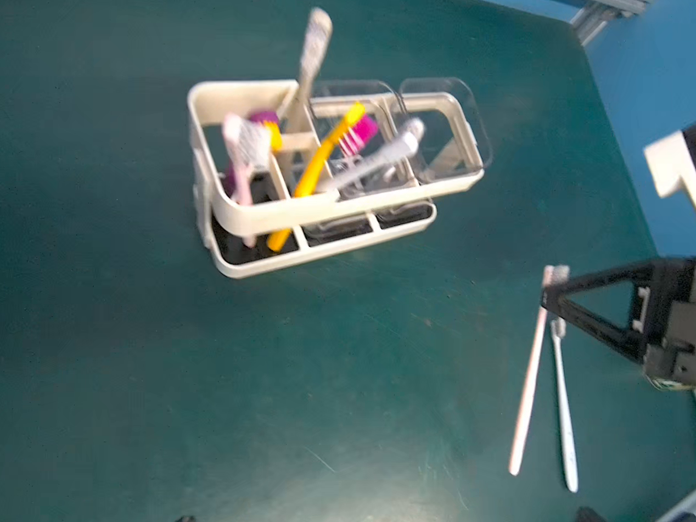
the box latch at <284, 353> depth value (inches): box latch not found
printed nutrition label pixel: not found
